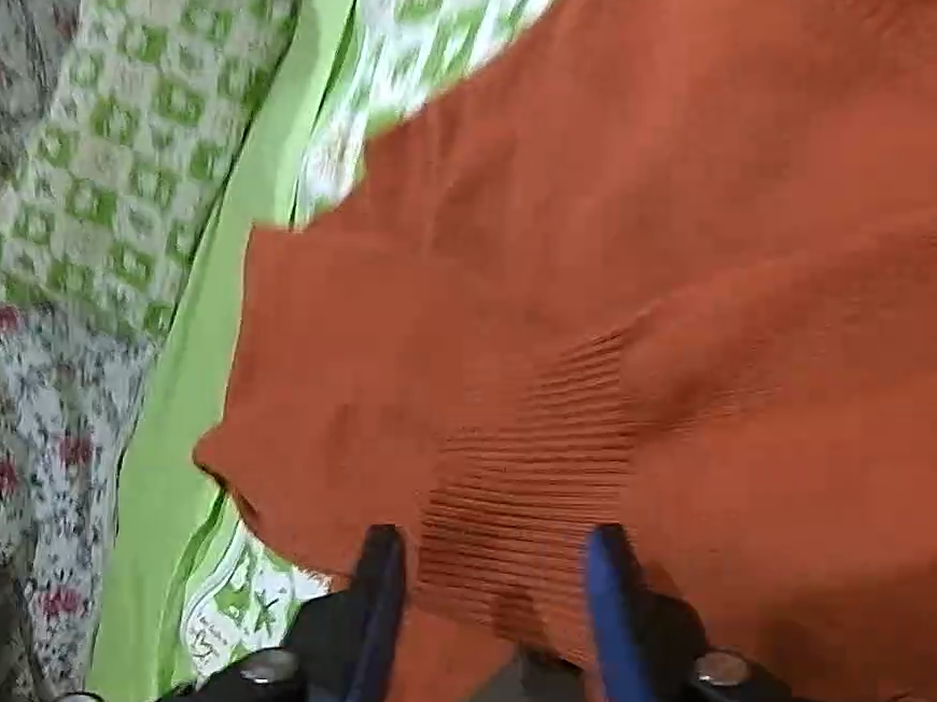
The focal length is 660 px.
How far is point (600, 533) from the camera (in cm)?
11.4
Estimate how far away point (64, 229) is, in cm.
46.2
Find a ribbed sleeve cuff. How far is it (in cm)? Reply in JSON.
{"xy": [537, 458], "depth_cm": 16.3}
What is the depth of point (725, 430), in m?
0.132
